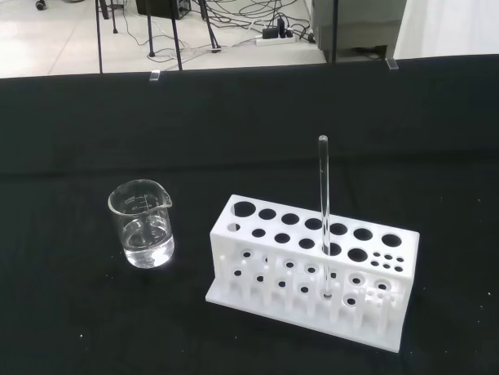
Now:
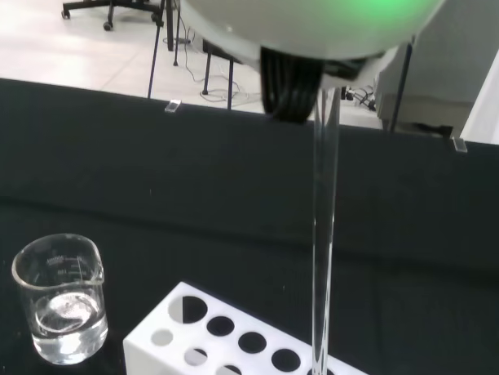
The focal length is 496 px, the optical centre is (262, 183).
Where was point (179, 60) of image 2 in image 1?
[119, 27]
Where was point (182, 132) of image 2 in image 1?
[171, 95]
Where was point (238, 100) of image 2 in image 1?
[185, 56]
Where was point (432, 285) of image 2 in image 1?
[387, 170]
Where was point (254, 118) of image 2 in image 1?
[225, 73]
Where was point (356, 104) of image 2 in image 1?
[297, 39]
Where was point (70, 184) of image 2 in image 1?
[101, 152]
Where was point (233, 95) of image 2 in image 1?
[180, 53]
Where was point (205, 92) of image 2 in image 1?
[151, 54]
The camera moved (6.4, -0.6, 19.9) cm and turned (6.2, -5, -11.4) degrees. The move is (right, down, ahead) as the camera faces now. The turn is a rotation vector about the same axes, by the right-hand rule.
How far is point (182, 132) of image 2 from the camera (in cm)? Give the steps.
Same point in image 1: (171, 95)
Lens distortion: small
Corrected for the turn = (171, 95) rotated by (-6.2, 5, 11.4) degrees = (229, 138)
Shift in x = 229 - 182 = 47 px
Pixels from centre = 229 - 262 = -33 px
Depth = (focal length · move right - pixels from centre · move ahead) / shift = (496 · 6.4 - (-33) · 19.9) / 47 = (3174.4 - (-656.7)) / 47 = 3831.1 / 47 = 81.5 cm
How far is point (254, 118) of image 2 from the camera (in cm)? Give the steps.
Same point in image 1: (225, 73)
Lens distortion: small
Corrected for the turn = (225, 73) rotated by (-6.2, 5, 11.4) degrees = (285, 127)
Shift in x = 285 - 254 = 31 px
Pixels from centre = 285 - 262 = 23 px
Depth = (focal length · move right - pixels from centre · move ahead) / shift = (496 · 6.4 - 23 · 19.9) / 31 = (3174.4 - 457.7) / 31 = 2716.7 / 31 = 87.6 cm
